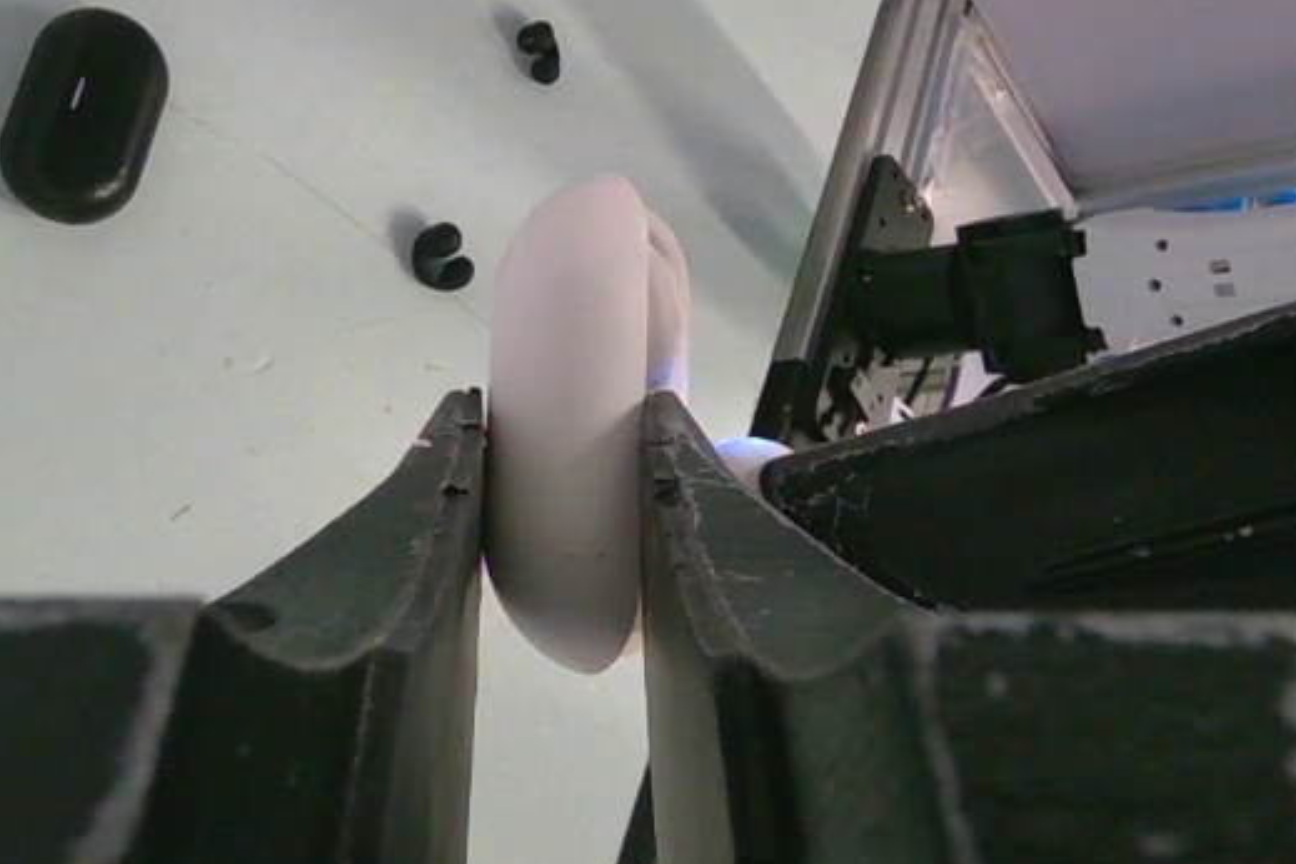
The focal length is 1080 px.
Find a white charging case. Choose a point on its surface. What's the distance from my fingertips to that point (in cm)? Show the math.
Where the fingertips would meet: at (570, 417), depth ≈ 14.9 cm
White charging case: at (570, 403), depth ≈ 13.4 cm
Forward = object depth - fingertip depth = 13.4 - 14.9 = -1.5 cm
Right of the fingertips ≈ 0.0 cm
Down from the fingertips ≈ -0.4 cm
Distance = √(forward² + right² + down²) = √((-1.5)² + 0.0² + (-0.4)²) = 1.6 cm
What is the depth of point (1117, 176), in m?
0.907
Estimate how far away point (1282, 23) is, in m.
0.740
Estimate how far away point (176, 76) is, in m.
0.352
